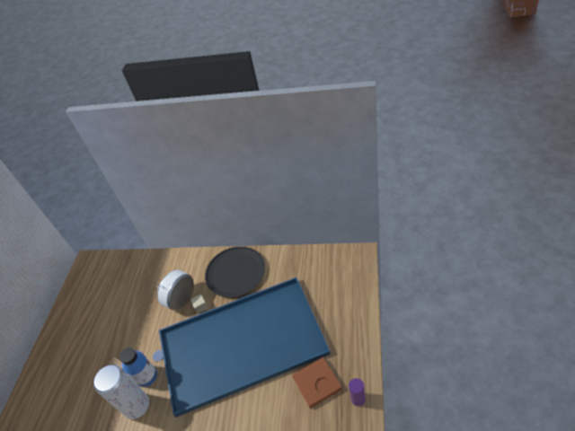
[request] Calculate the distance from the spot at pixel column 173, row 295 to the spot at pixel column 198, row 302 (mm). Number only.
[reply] 55
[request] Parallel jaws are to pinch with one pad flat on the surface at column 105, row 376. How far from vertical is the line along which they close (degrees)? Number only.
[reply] 0
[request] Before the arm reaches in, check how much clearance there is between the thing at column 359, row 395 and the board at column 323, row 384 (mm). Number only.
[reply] 20
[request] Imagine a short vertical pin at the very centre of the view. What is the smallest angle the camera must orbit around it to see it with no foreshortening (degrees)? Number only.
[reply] 47
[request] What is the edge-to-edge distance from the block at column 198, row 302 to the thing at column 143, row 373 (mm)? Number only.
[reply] 140
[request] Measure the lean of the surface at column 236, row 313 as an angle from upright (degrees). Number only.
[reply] 90
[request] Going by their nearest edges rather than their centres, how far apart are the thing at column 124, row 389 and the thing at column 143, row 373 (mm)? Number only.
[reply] 11
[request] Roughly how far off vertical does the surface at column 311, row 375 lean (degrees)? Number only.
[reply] 90
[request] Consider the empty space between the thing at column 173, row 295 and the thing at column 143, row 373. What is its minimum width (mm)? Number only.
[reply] 114
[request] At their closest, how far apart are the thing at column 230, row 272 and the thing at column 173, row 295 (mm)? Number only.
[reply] 27
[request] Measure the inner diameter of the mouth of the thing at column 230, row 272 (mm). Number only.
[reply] 137
